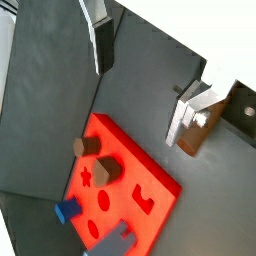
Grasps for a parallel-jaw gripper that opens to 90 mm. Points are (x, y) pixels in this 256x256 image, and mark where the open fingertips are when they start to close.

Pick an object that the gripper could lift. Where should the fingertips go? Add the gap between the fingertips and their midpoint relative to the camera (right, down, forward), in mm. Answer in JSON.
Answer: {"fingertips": [[104, 149], [112, 189]], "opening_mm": 65, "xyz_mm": [-34, 62, 323]}

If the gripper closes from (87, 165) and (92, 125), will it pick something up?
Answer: Yes

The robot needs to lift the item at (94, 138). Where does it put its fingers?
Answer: [[88, 130], [90, 162]]

